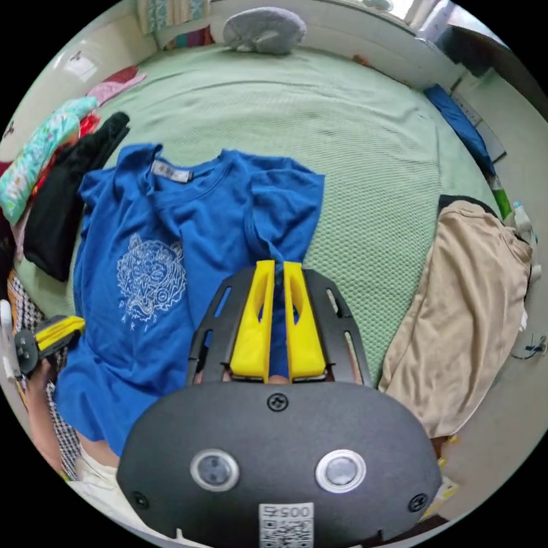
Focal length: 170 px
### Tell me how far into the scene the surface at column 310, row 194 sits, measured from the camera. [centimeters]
22 centimeters

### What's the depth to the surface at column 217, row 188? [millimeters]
234 millimeters

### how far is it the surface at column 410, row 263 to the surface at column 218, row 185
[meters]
0.32 meters

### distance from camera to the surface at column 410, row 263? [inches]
9 inches

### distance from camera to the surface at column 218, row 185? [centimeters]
23 centimeters

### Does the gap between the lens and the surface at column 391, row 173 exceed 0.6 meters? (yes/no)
No

